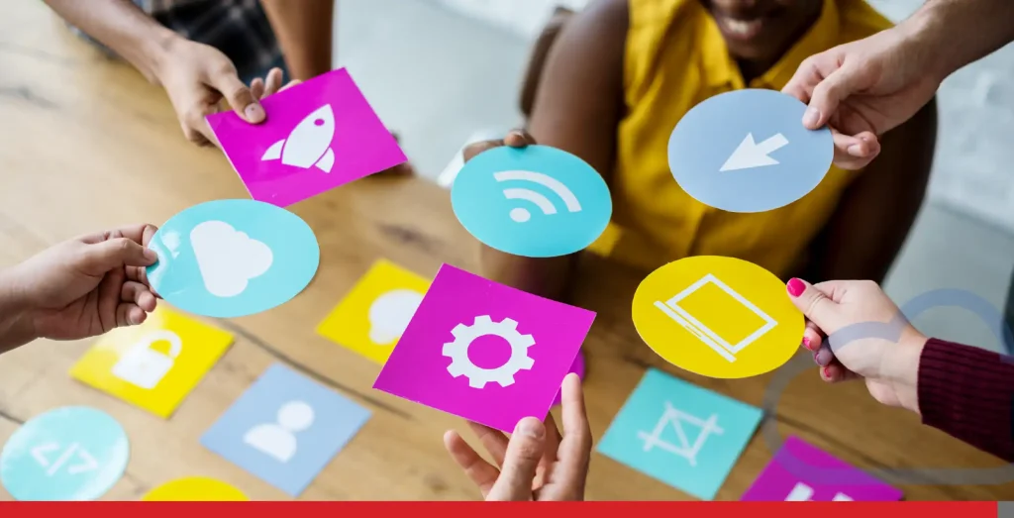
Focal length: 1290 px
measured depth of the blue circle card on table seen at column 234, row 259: 100.3 cm
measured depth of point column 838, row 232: 127.3 cm
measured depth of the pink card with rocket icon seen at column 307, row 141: 108.9 cm
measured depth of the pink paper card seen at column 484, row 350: 95.9 cm
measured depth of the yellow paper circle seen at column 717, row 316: 97.6 cm
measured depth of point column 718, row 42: 123.9 cm
